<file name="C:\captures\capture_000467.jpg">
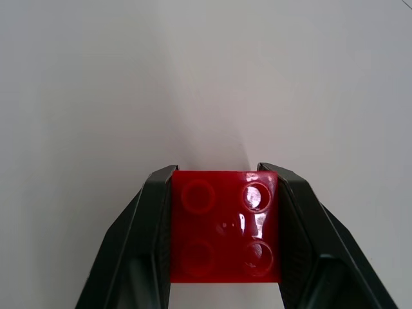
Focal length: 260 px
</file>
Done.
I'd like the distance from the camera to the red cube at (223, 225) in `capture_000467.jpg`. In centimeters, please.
7.2
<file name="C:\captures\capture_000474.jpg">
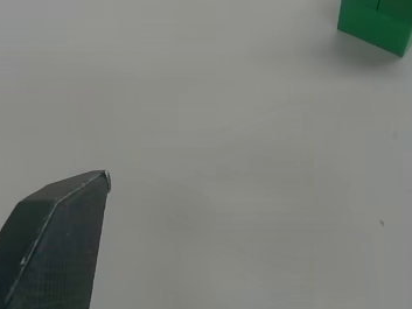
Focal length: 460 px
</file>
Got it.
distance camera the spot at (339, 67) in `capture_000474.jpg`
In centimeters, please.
18.8
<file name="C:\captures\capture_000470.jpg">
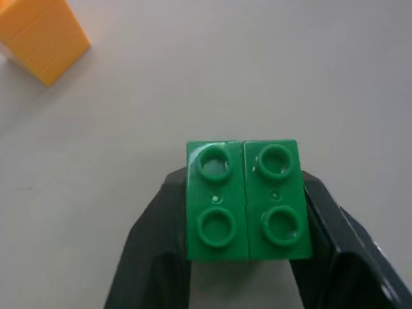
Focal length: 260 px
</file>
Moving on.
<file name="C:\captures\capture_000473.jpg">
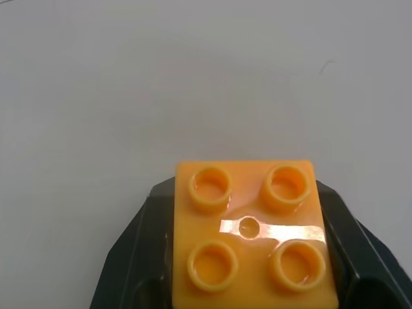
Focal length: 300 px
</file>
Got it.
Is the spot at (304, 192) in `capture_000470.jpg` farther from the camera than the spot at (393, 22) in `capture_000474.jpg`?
no
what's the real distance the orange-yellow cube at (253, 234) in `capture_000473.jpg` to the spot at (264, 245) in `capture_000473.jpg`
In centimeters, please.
0.3
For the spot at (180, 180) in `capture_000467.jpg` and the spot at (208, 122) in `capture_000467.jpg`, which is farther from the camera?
spot at (208, 122) in `capture_000467.jpg`
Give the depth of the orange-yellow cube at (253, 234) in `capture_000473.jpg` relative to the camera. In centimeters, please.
6.7
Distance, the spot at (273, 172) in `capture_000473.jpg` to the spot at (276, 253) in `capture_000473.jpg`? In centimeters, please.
1.8
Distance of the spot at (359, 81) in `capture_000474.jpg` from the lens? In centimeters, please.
18.2
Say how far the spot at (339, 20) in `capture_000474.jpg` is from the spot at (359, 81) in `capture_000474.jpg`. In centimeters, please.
3.0
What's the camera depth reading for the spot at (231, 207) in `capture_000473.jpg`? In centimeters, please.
7.0
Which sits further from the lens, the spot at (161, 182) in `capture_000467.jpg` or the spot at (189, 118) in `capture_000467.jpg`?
spot at (189, 118) in `capture_000467.jpg`
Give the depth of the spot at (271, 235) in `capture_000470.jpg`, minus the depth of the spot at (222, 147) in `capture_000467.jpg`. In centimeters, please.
-4.9
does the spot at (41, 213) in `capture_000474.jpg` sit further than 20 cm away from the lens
no
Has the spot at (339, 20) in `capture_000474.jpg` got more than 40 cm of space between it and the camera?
no
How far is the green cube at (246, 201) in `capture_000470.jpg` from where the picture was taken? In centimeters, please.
7.1
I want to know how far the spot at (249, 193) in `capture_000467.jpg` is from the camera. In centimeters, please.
7.4
